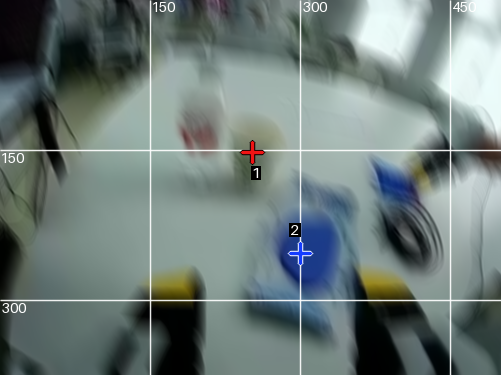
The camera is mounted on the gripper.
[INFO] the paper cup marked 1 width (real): 0.063 meters.
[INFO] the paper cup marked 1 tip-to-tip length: 0.096 meters.
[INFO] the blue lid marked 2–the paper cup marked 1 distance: 0.138 meters.
